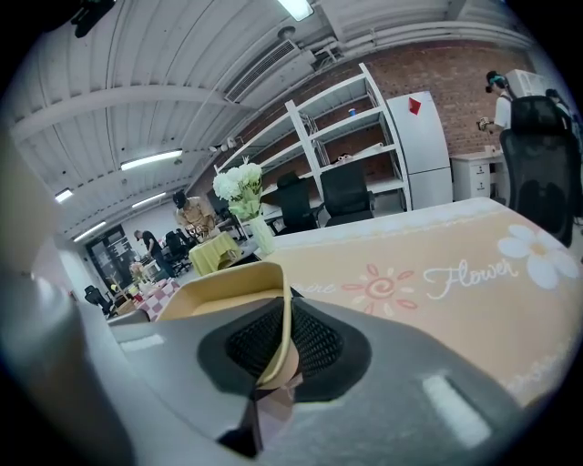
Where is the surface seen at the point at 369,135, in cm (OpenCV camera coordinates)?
(117.6, -137.9, 159.5)

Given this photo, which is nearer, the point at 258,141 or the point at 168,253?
the point at 258,141

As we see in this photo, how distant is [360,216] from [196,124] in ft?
10.953

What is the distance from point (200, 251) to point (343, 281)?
1.783 m

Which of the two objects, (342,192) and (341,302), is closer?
(341,302)

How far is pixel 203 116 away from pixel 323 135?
2.366 metres

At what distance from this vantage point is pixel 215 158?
343.8 cm

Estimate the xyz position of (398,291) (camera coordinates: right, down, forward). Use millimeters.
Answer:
(154, 87, 153)

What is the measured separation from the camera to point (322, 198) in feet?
5.613

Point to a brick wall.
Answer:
(438, 65)

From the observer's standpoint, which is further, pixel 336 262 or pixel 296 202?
pixel 296 202

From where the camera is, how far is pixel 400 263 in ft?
0.640

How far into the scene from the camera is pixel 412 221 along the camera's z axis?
28.2cm

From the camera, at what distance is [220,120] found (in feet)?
7.714

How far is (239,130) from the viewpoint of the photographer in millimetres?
2600

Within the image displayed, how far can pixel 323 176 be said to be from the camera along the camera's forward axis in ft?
4.956

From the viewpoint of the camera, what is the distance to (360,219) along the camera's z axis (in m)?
1.208

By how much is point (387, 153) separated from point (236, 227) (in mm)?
3695
